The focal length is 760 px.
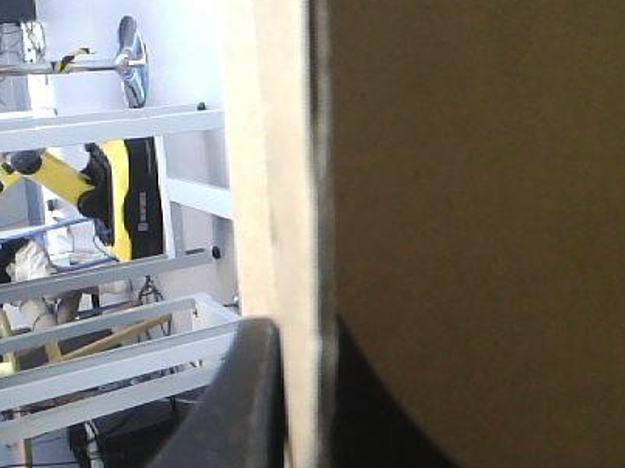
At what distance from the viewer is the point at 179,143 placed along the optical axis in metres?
3.904

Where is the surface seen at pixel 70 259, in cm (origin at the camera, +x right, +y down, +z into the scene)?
(-154.2, 16.2, 487.8)

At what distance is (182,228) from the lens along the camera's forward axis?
182.49 inches

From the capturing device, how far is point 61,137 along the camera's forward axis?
2.483m

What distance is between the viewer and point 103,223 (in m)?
4.684

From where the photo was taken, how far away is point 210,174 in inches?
142.41

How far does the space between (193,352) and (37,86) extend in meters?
2.562

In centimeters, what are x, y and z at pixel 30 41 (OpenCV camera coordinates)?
(-186.5, -127.7, 495.1)

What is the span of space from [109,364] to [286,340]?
9.179ft

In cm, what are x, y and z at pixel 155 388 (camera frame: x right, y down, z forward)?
(-65.6, 64.3, 325.4)

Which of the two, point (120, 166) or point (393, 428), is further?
point (120, 166)

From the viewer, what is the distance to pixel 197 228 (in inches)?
177.78

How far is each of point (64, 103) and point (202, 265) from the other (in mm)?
1470

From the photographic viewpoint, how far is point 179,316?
4.727 metres

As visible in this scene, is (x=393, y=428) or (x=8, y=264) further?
(x=8, y=264)

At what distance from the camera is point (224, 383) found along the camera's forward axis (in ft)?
0.316

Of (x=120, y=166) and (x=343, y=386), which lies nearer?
(x=343, y=386)

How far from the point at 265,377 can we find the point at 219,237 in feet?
13.925

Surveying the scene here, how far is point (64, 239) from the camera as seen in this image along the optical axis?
4866mm

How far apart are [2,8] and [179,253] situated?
80.53 inches
